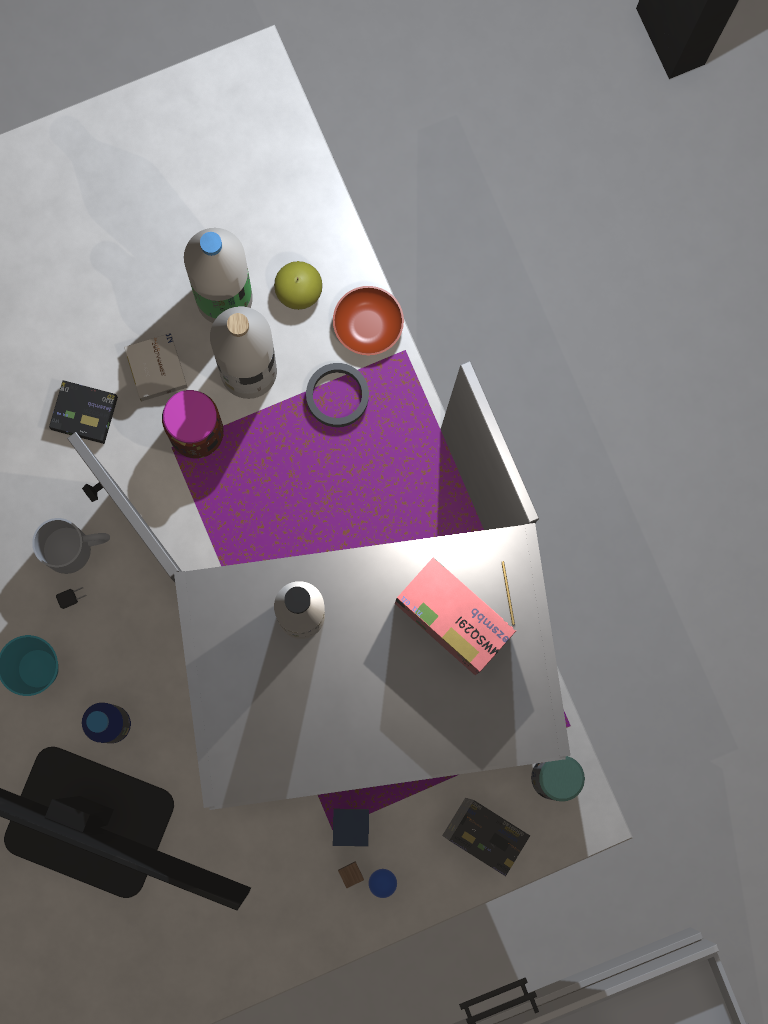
- Find the distance between the bottle @ (299, 609) and the jar @ (193, 424).
- 0.67 meters or so.
- Can you estimate how far the mug @ (64, 545) is from the surface at (613, 504)?
- About 1.36 meters, straight-line.
- Report the depth value at the jar @ (193, 424).
- Depth: 2.70 meters.
- What's the camera depth reading for the bottle @ (299, 609)?
- I'd estimate 2.10 meters.
- Range to the mug @ (64, 545)?
- Approximately 2.80 meters.
- Please report the distance between the lens and the surface at (613, 504).
- I'd estimate 3.77 meters.
- The surface at (66, 426) farther than the surface at (379, 776) by?
- Close to 0.50 meters.
- What's the extra depth of the surface at (585, 425) beyond the surface at (285, 183)?
- The gap is 0.90 meters.
